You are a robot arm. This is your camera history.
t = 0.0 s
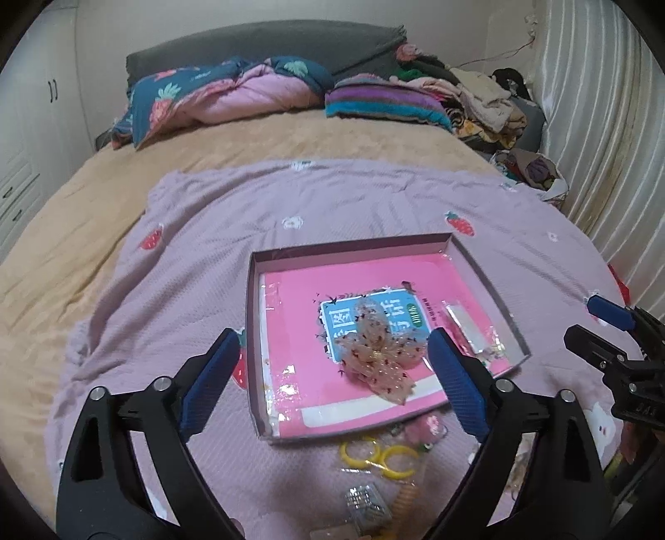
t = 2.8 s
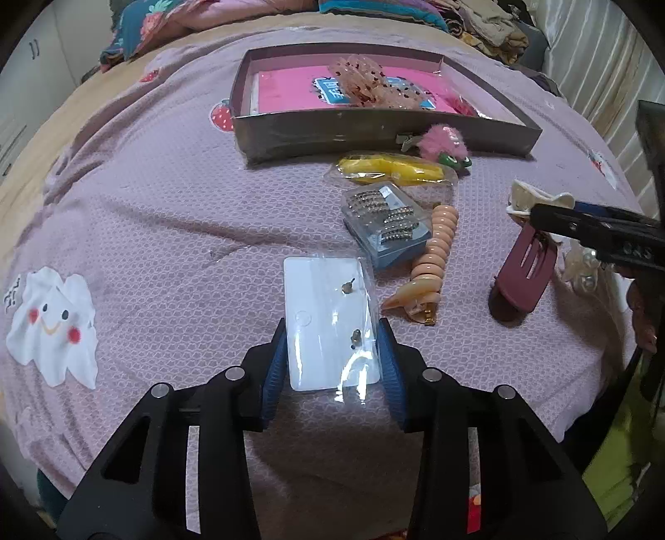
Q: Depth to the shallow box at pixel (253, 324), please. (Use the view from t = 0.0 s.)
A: The range from the camera to the shallow box at pixel (253, 324) is 26.7 cm.
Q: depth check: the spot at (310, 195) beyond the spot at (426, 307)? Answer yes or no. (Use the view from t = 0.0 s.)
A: yes
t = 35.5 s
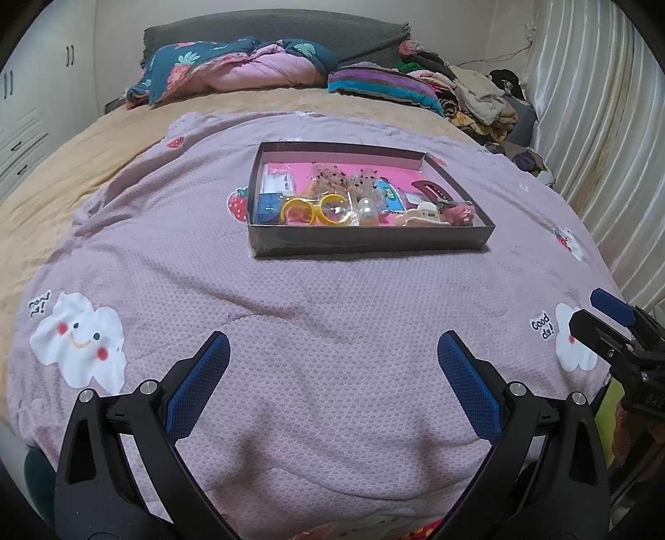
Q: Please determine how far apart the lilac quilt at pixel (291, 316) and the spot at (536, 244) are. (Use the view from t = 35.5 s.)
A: The direct distance between the lilac quilt at pixel (291, 316) and the spot at (536, 244) works out to 41.8 cm.
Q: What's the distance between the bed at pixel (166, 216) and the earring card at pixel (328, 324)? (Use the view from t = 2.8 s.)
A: Between the bed at pixel (166, 216) and the earring card at pixel (328, 324), the distance is 12.7 cm.
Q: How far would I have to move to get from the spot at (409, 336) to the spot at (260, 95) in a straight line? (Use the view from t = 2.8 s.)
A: Measured point to point, the spot at (409, 336) and the spot at (260, 95) are 27.0 cm apart.
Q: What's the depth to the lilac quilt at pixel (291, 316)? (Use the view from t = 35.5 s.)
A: From where the picture was taken, the lilac quilt at pixel (291, 316) is about 20.7 cm away.
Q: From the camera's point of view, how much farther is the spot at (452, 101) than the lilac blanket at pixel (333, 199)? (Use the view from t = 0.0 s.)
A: Relative to the lilac blanket at pixel (333, 199), the spot at (452, 101) is further back by 78.3 cm.
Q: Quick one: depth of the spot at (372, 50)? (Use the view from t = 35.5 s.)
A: The z-distance from the camera to the spot at (372, 50) is 147.3 cm.
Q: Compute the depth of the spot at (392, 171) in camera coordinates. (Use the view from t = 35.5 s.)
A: Relative to the camera, the spot at (392, 171) sits at a depth of 43.3 cm.
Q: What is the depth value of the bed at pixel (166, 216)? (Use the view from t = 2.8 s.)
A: The distance from the camera to the bed at pixel (166, 216) comes out to 14.3 cm.
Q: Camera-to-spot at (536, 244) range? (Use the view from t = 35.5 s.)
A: Along the camera's viewing axis, the spot at (536, 244) is 34.1 cm out.
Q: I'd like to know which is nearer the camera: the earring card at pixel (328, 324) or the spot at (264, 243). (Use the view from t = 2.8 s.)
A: For the earring card at pixel (328, 324) versus the spot at (264, 243), closer to the camera is the earring card at pixel (328, 324).
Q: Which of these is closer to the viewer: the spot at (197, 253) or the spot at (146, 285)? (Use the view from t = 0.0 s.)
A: For the spot at (197, 253) versus the spot at (146, 285), closer to the camera is the spot at (146, 285).
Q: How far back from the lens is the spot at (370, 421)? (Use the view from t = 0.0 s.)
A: The distance between the lens and the spot at (370, 421) is 21.2 cm.
